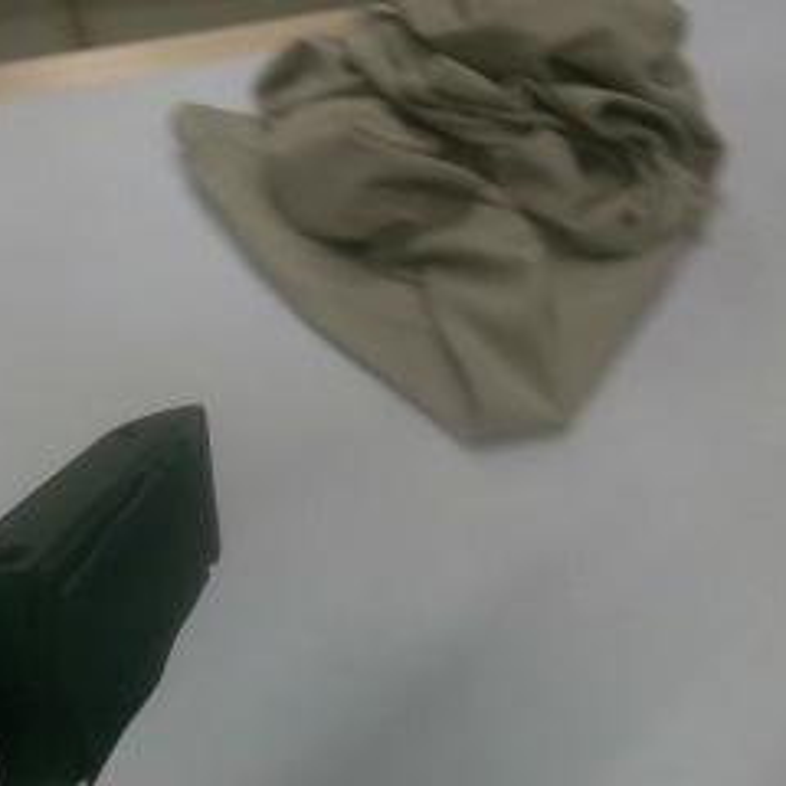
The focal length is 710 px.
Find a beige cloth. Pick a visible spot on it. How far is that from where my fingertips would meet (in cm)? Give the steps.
Where the fingertips would meet: pixel (506, 440), depth ~ 11.4 cm
Beige cloth: pixel (456, 188), depth ~ 24.5 cm
Ahead = object depth - fingertip depth = 24.5 - 11.4 = 13.1 cm
Right of the fingertips ~ -0.6 cm
Down from the fingertips ~ -7.8 cm
Straight-line distance = sqrt(ahead**2 + right**2 + down**2) = sqrt(13.1**2 + (-0.6)**2 + (-7.8)**2) = 15.3 cm
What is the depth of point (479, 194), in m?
0.249
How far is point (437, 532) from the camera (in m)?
0.180
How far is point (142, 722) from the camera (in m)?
0.144
